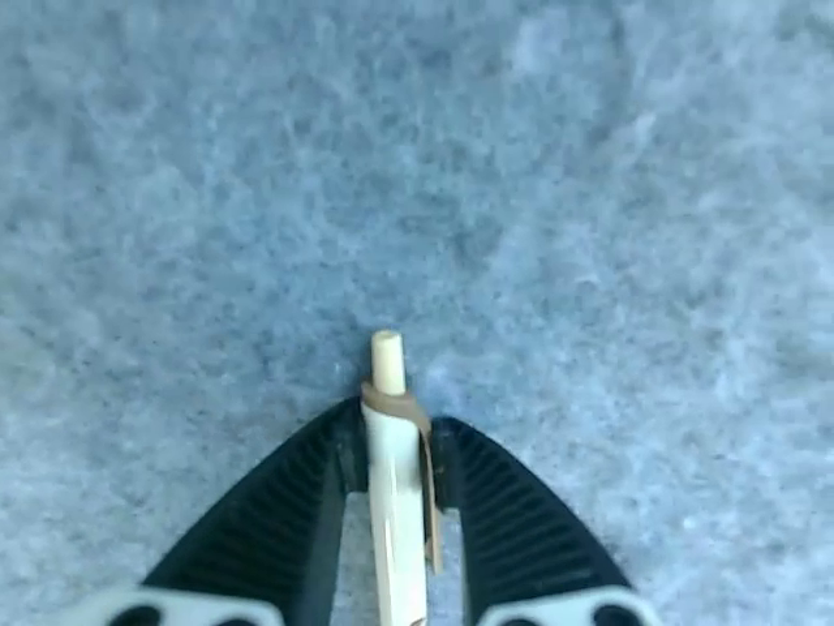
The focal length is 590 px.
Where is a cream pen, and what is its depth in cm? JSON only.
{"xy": [395, 522], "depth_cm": 11.5}
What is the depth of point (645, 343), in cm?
10.9
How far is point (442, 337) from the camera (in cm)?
10.8
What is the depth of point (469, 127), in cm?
9.4
